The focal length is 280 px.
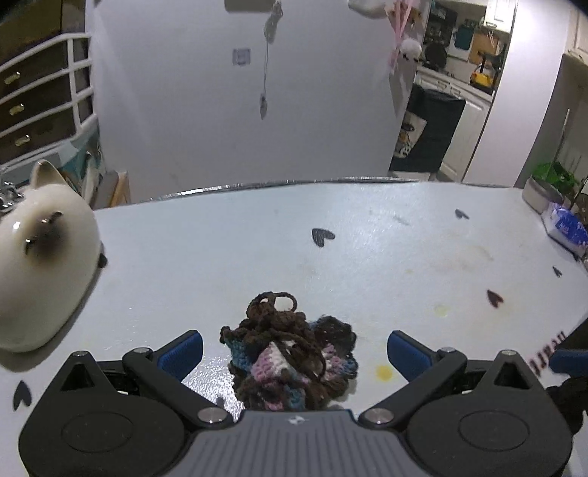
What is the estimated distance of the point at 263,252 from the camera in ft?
0.940

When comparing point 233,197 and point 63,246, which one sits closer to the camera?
point 63,246

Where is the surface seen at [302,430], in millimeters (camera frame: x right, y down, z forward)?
(2, 41, 50)

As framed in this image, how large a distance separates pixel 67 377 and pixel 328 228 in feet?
0.971

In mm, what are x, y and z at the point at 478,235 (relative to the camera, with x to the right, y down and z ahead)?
(282, -11, 365)

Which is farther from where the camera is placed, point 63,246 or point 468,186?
point 468,186

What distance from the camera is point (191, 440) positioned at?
46mm

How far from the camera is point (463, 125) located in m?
1.789

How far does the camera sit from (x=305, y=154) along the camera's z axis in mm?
1035

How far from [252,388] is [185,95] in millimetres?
886

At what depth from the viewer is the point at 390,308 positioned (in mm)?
250

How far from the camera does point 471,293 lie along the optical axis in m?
0.276

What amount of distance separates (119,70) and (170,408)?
945mm

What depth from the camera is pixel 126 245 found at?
10.70 inches

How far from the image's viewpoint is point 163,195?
3.147ft

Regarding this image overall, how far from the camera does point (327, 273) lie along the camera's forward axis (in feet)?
0.902

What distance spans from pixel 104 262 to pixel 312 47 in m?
0.873

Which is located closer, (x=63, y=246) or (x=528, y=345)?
(x=63, y=246)

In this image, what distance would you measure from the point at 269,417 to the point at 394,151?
1263 mm

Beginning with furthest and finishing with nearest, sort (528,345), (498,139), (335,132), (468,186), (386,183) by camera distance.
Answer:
(498,139), (335,132), (468,186), (386,183), (528,345)

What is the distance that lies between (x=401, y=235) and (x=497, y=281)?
0.149 metres

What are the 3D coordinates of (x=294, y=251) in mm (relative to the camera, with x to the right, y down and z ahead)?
(1, 14, 293)

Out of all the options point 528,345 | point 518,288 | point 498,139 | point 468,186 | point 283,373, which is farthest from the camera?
point 498,139
